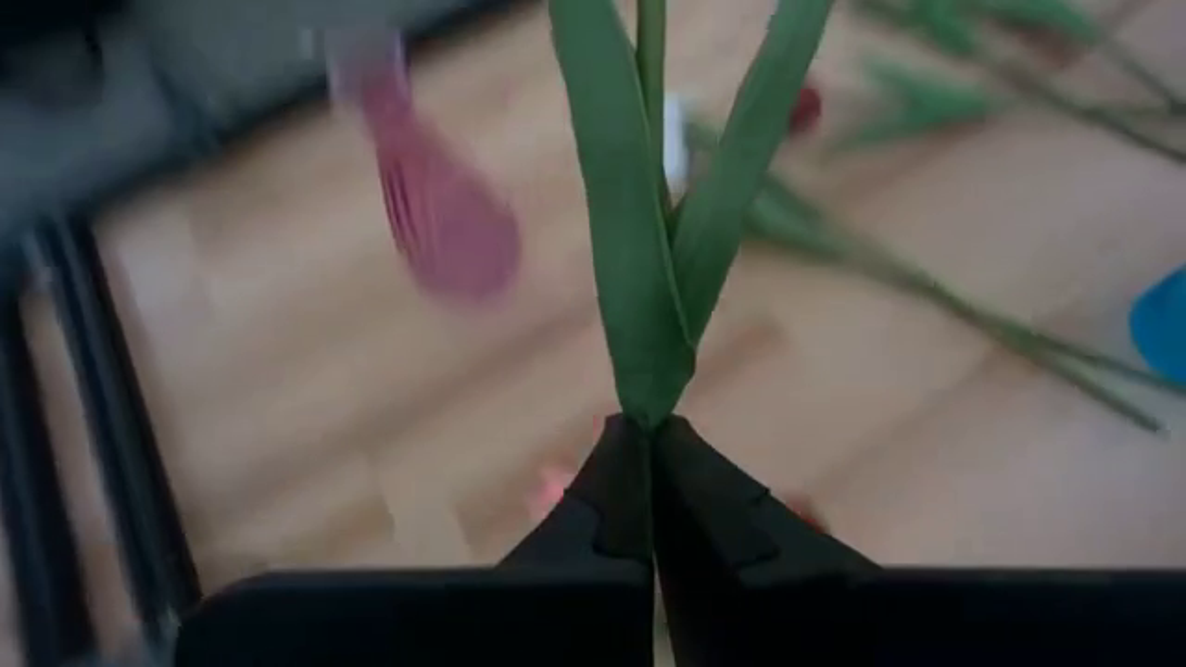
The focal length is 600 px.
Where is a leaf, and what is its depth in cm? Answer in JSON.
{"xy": [653, 354], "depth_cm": 10.3}
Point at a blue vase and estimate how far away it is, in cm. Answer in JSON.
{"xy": [1159, 312], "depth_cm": 29.6}
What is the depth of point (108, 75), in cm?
46.6
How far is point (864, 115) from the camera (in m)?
0.38
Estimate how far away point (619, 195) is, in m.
0.10
